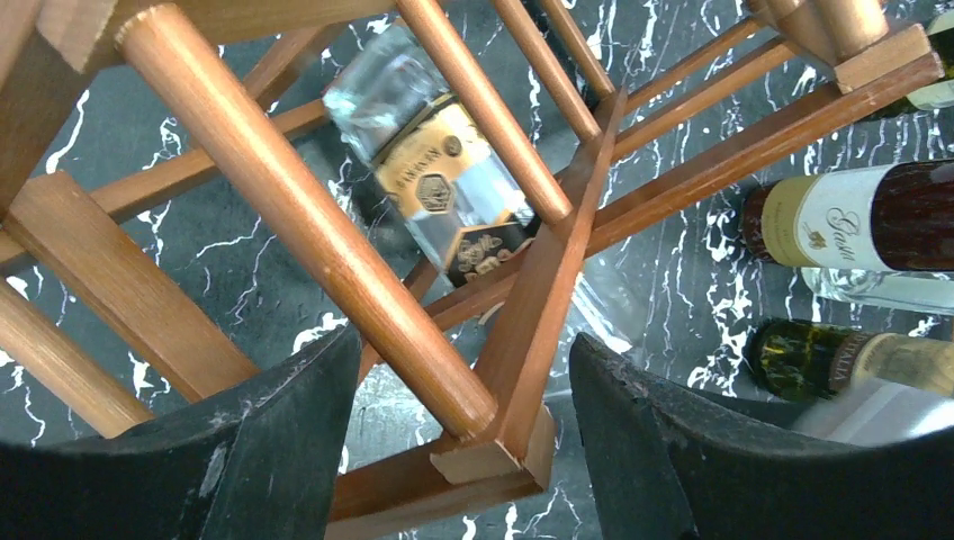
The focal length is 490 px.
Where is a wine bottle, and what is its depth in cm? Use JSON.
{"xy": [863, 218], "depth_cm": 32.4}
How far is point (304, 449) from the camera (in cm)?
10.0
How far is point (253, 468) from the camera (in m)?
0.08
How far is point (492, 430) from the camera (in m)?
0.10
